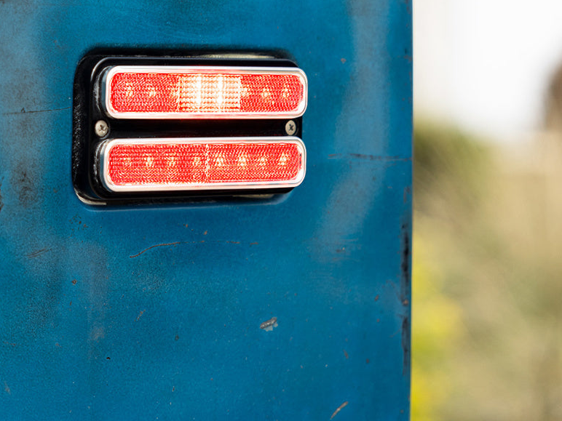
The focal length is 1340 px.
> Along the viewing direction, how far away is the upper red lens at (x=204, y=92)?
around 659 millimetres
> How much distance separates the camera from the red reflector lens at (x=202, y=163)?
around 659 millimetres
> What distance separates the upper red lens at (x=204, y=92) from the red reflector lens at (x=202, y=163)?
around 35 millimetres
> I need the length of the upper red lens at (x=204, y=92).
around 99 millimetres
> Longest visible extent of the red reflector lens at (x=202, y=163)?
around 101 millimetres
